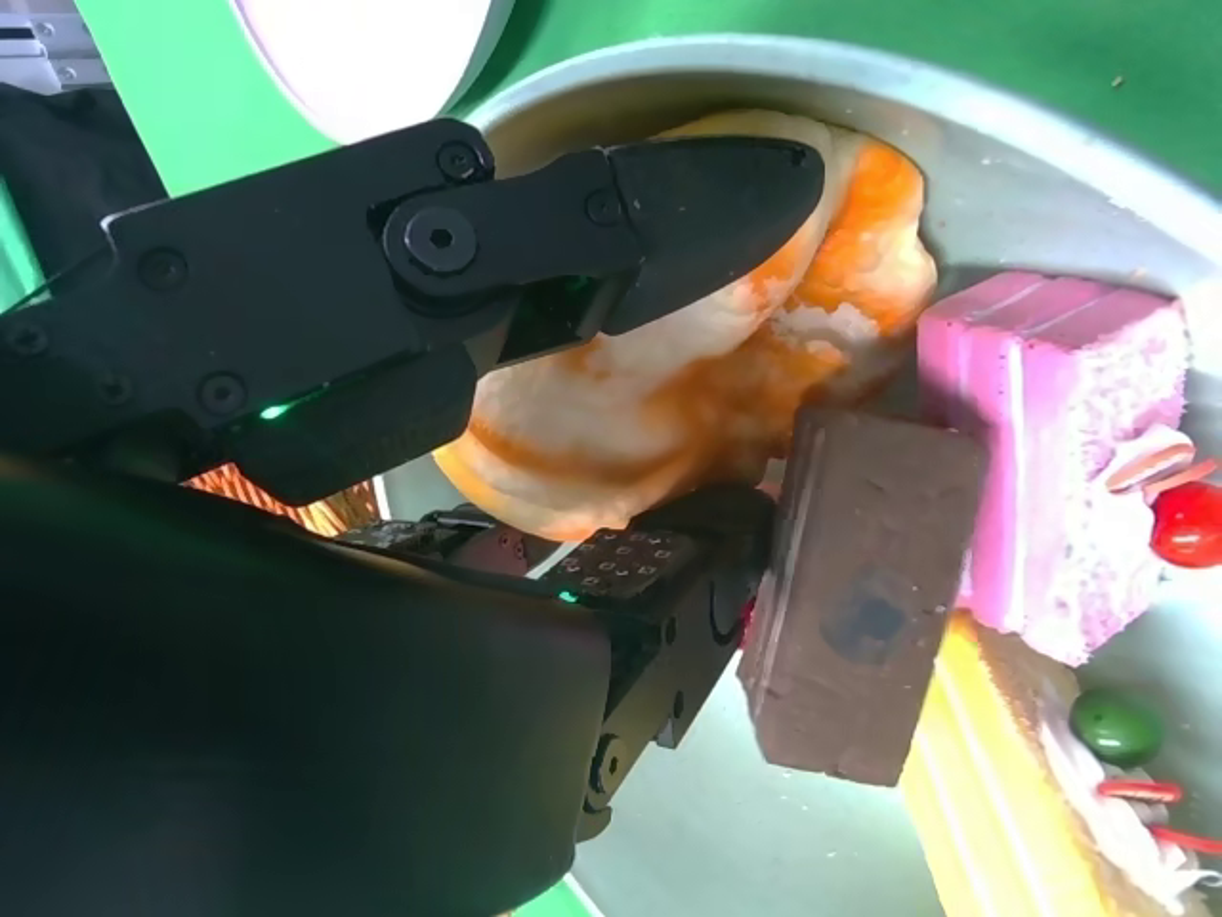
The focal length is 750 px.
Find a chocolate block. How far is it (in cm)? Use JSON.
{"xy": [869, 595], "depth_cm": 13.3}
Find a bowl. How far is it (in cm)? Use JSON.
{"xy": [1032, 191], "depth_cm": 12.0}
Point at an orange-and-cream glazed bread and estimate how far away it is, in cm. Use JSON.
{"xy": [669, 383], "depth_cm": 15.9}
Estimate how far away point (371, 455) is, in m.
0.10
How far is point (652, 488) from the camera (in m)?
0.17
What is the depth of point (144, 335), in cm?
8.6
